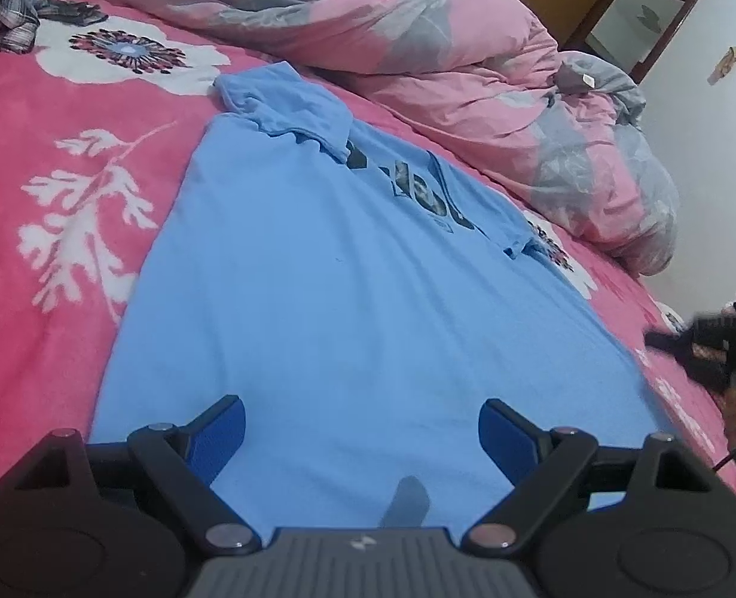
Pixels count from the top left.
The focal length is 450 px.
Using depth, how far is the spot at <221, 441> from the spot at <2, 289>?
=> 99 mm.
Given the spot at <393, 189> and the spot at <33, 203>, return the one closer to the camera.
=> The spot at <33, 203>.
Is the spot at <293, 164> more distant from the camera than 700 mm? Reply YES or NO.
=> NO.
